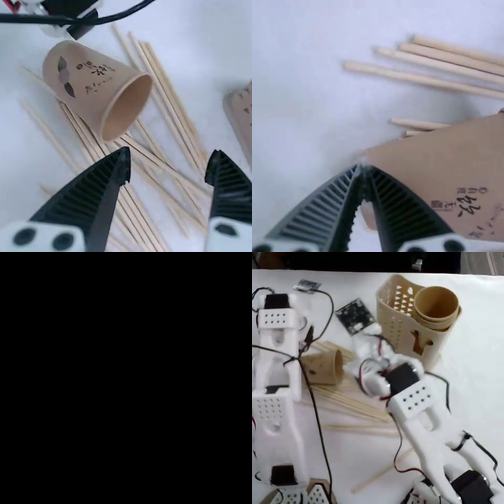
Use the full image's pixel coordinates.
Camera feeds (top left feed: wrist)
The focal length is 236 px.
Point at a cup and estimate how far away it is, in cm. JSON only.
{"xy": [95, 87], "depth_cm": 17.8}
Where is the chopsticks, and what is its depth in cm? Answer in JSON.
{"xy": [151, 162], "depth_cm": 24.7}
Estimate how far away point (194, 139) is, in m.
0.254
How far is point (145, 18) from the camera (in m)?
0.284
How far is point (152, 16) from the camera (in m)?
0.285
